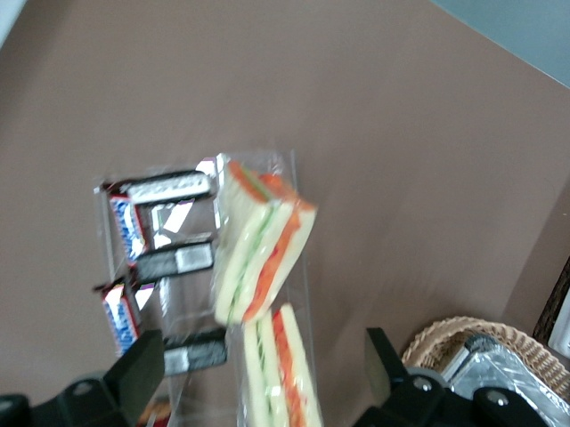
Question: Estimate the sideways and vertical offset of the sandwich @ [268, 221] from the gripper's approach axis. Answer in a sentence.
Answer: It's 0.4 cm left and 3.8 cm up in the gripper's frame.

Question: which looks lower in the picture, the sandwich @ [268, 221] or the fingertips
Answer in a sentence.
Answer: The fingertips are lower in the picture.

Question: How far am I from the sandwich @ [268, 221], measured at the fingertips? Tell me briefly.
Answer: The fingertips are 9.0 cm from the sandwich @ [268, 221].

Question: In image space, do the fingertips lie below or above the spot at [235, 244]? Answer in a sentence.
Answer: In the 2D image, the fingertips are below the spot at [235, 244].

